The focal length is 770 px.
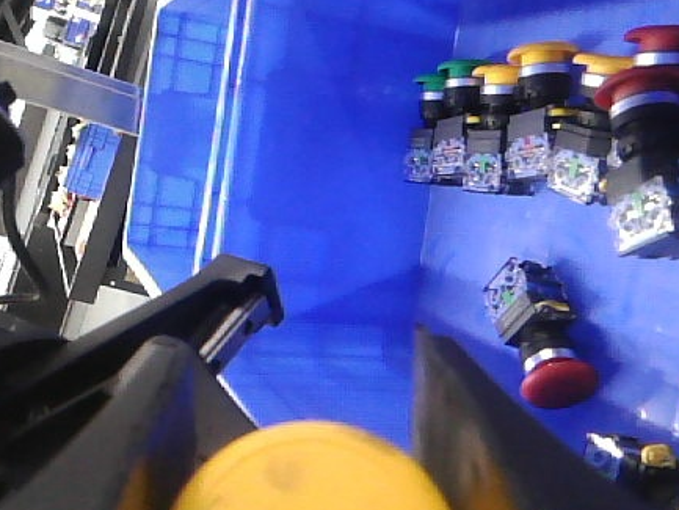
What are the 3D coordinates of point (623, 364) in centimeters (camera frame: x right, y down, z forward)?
(13.9, 5.3, 40.0)

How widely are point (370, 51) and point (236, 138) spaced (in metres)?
0.12

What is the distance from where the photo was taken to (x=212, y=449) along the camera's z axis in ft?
0.56

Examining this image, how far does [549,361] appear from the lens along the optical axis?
412 millimetres

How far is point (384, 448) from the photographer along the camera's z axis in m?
0.10

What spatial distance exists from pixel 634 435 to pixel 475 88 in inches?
8.58

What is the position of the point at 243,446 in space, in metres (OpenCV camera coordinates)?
(-0.012, 0.024, 0.098)

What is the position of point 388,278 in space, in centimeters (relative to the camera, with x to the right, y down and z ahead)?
(3.6, 1.7, 57.8)

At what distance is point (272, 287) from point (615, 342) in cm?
24.8

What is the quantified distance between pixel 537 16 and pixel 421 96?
0.09 metres

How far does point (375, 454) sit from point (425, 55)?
0.50 meters

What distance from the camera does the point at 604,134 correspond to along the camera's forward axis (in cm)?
38.9

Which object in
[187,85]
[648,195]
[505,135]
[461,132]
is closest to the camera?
[648,195]

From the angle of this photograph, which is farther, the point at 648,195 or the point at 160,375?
the point at 648,195

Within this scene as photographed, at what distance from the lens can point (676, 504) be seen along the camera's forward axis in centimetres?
33.5

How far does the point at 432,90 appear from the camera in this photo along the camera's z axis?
20.33 inches

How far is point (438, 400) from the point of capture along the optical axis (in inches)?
4.03

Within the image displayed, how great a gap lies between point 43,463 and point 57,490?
3.67 inches

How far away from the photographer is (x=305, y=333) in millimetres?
561

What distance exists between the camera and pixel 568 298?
439 millimetres

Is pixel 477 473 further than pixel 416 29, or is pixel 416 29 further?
pixel 416 29

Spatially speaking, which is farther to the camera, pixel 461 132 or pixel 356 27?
pixel 356 27

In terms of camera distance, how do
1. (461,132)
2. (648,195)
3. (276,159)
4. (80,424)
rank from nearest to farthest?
1. (80,424)
2. (648,195)
3. (461,132)
4. (276,159)
